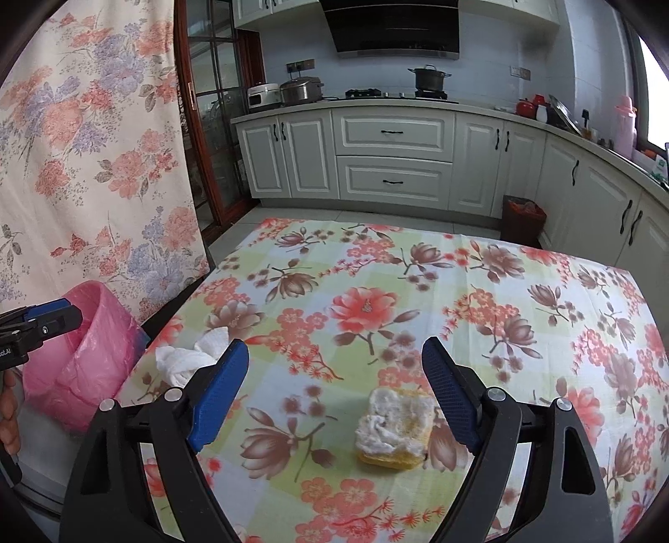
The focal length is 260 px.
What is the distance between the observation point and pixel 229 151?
1891 millimetres

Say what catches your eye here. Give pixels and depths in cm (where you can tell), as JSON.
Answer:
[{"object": "floral-clothed table", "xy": [480, 292], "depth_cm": 29.6}, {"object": "floral curtain", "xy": [92, 146]}, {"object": "crumpled white paper tissue", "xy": [184, 359], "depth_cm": 21.2}, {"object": "pink-lined trash bin", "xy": [90, 354]}]

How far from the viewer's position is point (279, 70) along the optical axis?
167.3 cm

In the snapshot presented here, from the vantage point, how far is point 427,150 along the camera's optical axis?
1.329 meters

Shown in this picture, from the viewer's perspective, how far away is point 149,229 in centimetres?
51.0

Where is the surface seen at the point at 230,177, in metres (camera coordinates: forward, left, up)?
(1.948, 0.899, 0.841)

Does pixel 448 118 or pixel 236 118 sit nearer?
pixel 448 118

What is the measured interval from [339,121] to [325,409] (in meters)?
1.595

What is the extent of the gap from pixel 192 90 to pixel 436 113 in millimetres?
1599

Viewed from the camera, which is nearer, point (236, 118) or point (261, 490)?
point (261, 490)

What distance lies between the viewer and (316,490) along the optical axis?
152mm

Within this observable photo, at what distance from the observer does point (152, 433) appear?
4.9 cm

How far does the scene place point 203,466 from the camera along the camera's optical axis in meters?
0.166

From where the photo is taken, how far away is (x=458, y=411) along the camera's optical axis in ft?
0.237

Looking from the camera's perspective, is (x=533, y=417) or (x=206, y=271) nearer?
(x=533, y=417)

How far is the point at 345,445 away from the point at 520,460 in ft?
0.532

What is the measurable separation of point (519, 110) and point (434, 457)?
1805 millimetres

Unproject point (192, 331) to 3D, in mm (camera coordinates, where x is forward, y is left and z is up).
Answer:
(295, 188, -72)
